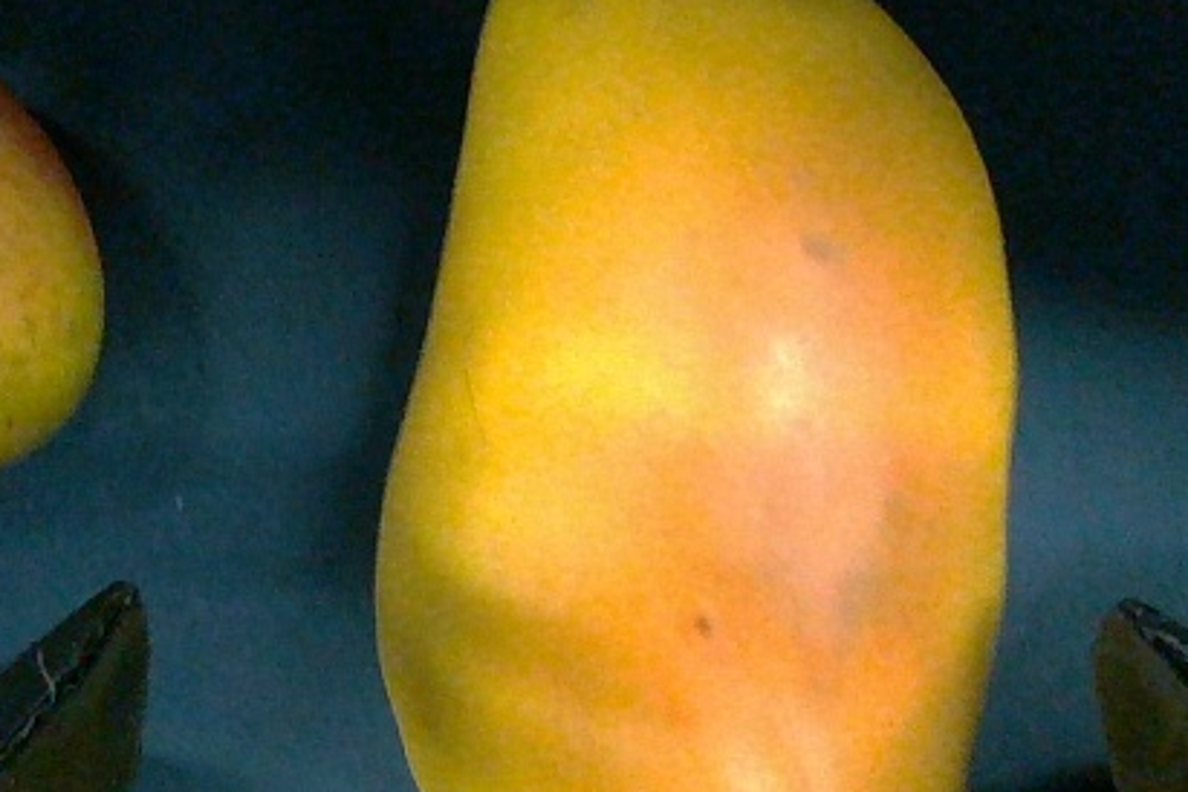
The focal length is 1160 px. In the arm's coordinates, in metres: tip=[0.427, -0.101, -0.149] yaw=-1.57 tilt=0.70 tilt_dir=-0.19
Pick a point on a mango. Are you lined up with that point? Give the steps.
Mango: at (698, 394)
Going straight down, the gripper lands at: (613, 633)
Gap right in the picture ≈ 0.005 m
Gap up in the picture ≈ 0.020 m
Picture right, in the arm's axes = (cos(yaw), sin(yaw)) = (cos(-1.57), sin(-1.57)) = (0.001, -1.000)
Picture up, in the arm's axes = (-sin(yaw), cos(yaw)) = (1.000, 0.001)
Move = gap right × picture right + gap up × picture up = 0.005 × (0.001, -1.000) + 0.020 × (1.000, 0.001) = (0.020, -0.005) m
Goal = tip + move = (0.427, -0.101) + (0.020, -0.005) = (0.447, -0.106) m
Length of the move = √(0.020² + (-0.005)²) = 0.021 m
Lined up (within 0.02 m)? 0.021 ≥ 0.02, so no
